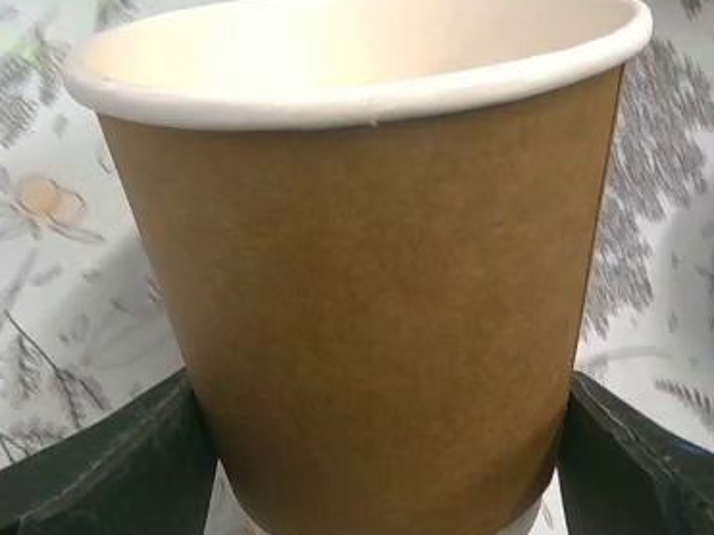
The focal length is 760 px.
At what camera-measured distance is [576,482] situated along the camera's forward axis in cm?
12.6

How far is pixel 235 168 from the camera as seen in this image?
85mm

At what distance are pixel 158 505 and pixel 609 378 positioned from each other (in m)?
0.16

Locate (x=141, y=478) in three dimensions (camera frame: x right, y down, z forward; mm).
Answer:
(-29, 28, 101)

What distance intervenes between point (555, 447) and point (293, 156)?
76mm

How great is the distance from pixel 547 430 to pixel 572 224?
0.128 feet

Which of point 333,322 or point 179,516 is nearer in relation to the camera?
point 333,322

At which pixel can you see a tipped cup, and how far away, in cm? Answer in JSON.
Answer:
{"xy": [372, 239], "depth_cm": 8.8}

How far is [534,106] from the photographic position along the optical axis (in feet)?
0.28

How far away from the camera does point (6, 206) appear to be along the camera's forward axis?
20.3 cm

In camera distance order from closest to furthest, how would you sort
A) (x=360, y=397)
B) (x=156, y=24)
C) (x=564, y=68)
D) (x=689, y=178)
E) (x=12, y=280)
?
1. (x=564, y=68)
2. (x=360, y=397)
3. (x=156, y=24)
4. (x=12, y=280)
5. (x=689, y=178)

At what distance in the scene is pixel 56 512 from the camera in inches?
3.09

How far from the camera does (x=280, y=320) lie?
9.7cm

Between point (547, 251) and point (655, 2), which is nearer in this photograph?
point (547, 251)

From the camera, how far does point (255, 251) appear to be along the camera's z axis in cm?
9.2

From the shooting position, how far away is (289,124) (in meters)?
0.08

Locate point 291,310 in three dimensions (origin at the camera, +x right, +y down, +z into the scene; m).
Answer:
(-0.008, 0.005, 0.096)
